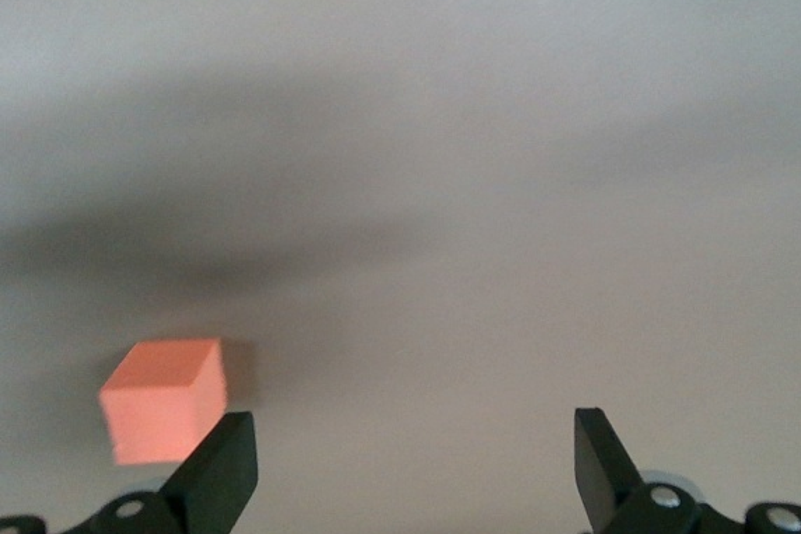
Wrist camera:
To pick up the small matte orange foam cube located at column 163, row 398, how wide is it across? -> 8.8 cm
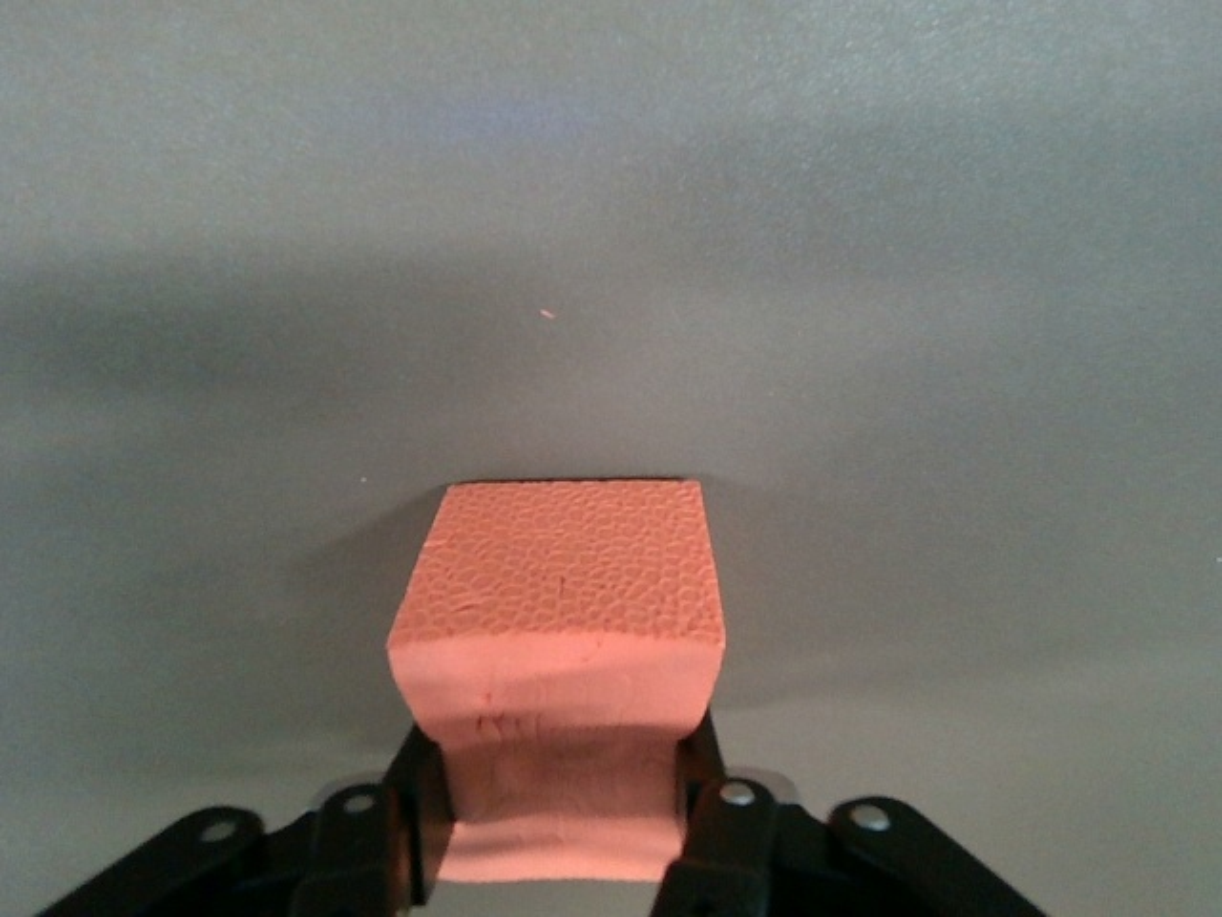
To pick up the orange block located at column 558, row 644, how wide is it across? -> 5.4 cm
